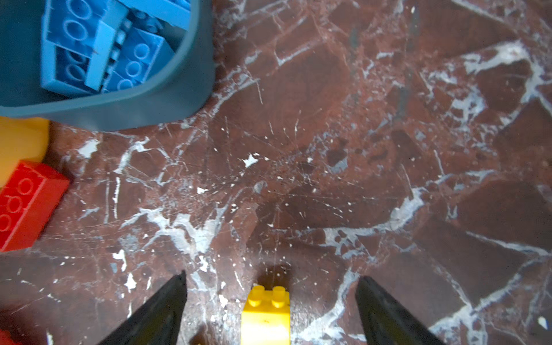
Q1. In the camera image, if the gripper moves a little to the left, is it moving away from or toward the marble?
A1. away from

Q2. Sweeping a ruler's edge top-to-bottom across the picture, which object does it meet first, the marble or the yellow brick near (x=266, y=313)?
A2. the marble

